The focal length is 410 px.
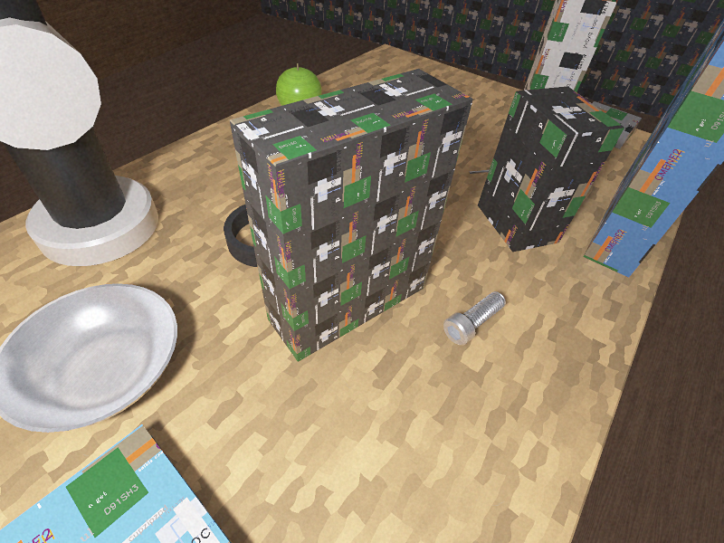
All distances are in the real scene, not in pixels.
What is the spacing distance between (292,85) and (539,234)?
442 mm

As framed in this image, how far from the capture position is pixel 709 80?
0.353 m

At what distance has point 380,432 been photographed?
1.178 ft

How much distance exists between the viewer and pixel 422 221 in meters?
0.373

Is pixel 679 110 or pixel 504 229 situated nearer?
pixel 679 110

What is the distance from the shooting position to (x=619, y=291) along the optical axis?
19.07 inches

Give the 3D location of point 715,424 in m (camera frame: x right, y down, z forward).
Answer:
(1.024, 0.444, 1.202)

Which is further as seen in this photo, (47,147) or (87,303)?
(87,303)

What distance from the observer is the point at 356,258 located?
13.62 inches

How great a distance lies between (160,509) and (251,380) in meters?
0.121

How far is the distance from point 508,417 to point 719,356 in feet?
4.735

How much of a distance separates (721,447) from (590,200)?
105.7 centimetres

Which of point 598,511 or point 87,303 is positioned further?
point 598,511

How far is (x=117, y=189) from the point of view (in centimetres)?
46.8

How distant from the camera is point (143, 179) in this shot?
22.59 inches

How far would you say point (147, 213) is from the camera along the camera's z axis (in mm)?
484

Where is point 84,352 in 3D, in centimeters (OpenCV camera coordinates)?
(-26.0, 7.6, 38.9)
